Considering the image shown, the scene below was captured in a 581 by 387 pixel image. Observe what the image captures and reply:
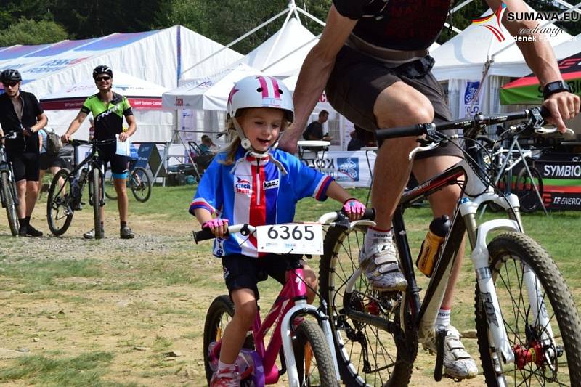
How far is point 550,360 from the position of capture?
2998mm

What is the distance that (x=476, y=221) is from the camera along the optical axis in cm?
334

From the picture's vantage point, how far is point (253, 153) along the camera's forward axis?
382cm

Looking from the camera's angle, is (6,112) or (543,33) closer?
(543,33)

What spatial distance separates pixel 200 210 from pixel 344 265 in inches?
42.3

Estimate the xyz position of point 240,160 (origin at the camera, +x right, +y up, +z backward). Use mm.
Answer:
(-210, 136, -3838)

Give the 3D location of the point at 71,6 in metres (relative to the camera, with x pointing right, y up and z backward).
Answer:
(-18.05, 15.45, -76.00)

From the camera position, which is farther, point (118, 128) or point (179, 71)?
point (179, 71)

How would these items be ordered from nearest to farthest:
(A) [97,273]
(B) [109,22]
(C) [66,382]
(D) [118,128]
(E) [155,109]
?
(C) [66,382], (A) [97,273], (D) [118,128], (E) [155,109], (B) [109,22]

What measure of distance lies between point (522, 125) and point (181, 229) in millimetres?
9818

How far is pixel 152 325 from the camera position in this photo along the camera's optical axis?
6008 millimetres

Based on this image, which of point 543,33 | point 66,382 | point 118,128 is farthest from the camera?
point 118,128

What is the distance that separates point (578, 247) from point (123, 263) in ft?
15.2

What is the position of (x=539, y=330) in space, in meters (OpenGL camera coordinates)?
(0.82, -0.45, -3.03)

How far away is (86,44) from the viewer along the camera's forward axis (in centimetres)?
4297

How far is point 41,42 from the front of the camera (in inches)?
2648

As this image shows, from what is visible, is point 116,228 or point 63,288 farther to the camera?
point 116,228

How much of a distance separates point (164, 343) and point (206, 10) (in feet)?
218

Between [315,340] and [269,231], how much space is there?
0.45 m

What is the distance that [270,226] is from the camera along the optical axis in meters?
3.50

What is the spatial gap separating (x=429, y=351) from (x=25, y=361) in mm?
2336

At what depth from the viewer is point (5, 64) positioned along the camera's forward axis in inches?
1718

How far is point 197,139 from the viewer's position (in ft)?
100
